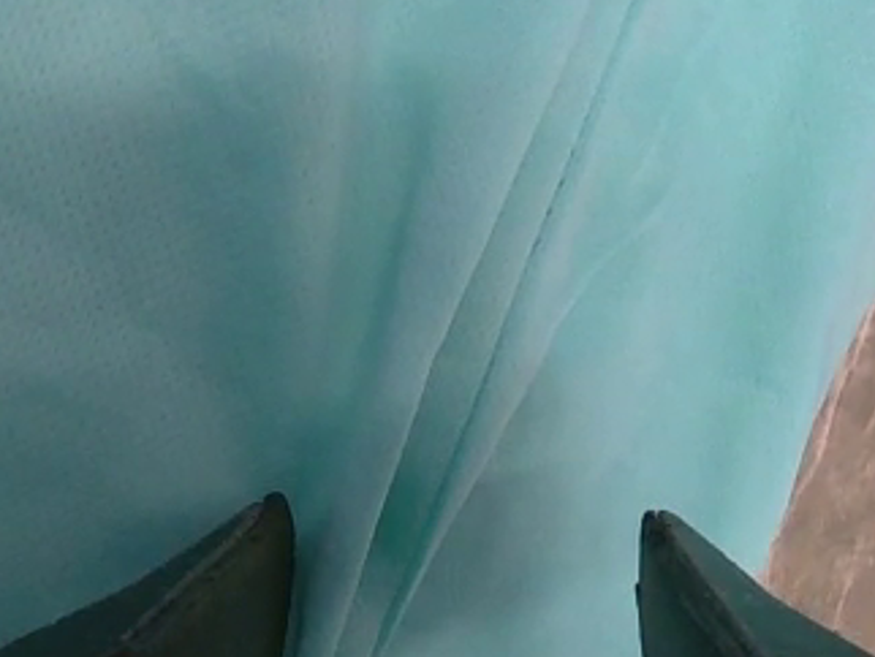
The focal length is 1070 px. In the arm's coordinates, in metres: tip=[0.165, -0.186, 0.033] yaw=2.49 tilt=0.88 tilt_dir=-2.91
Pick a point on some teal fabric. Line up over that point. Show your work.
Teal fabric: pixel (419, 139)
Going straight down, the gripper lands at: (379, 487)
Error right in the image ≈ 0.009 m
Error up in the image ≈ 0.053 m
Image right, in the arm's axes = (cos(yaw), sin(yaw)) = (cos(2.49), sin(2.49)) = (-0.795, 0.606)
Image up, in the arm's axes = (-sin(yaw), cos(yaw)) = (-0.606, -0.795)
Move = error right × image right + error up × image up = 0.009 × (-0.795, 0.606) + 0.053 × (-0.606, -0.795) = (-0.039, -0.037) m
Target = tip + move = (0.165, -0.186) + (-0.039, -0.037) = (0.126, -0.223) m
Length of the move = √((-0.039)² + (-0.037)²) = 0.054 m
Lined up to begin with (within 0.02 m)? 0.054 ≥ 0.02, so no
